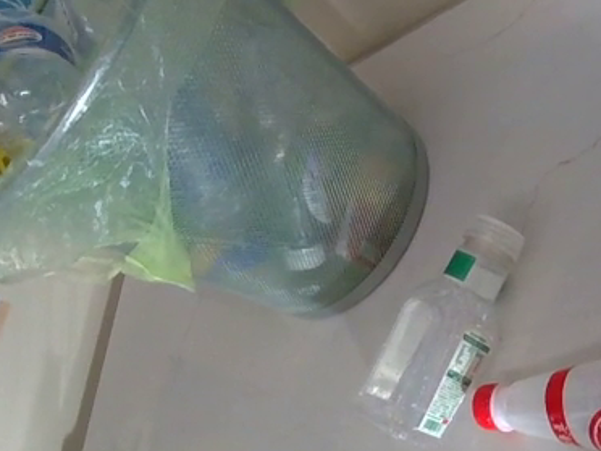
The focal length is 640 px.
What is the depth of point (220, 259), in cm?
46.8
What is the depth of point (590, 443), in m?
0.34
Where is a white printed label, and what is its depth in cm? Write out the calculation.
Location: (470, 353)
Edge pixels: (430, 436), (480, 336)
Apparent size = sqrt((480 - 430)^2 + (436 - 336)^2) = 112 px
Physical size: about 7.5 cm
Depth = focal length * physical size / apparent size = 640 * 7.5 / 112 = 42.9 cm
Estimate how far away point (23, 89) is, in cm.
36.4
